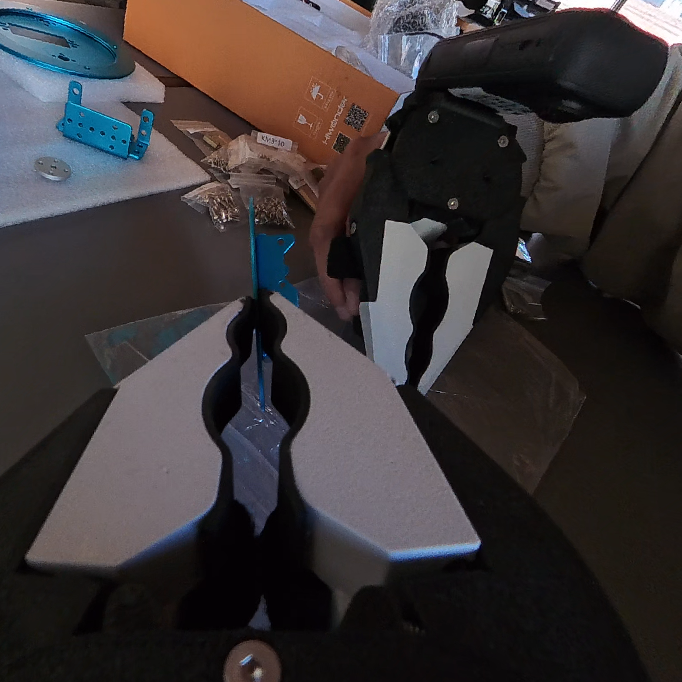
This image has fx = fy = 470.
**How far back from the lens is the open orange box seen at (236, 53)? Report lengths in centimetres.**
Approx. 41.6 cm

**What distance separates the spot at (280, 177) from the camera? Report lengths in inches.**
Approx. 14.7 in

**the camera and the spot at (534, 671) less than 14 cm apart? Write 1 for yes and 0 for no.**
1

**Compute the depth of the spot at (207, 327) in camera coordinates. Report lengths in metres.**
Approx. 0.109 m

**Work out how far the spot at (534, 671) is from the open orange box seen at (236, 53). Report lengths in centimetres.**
Approx. 48.0 cm

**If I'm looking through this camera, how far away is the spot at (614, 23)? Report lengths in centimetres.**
Approx. 16.7 cm

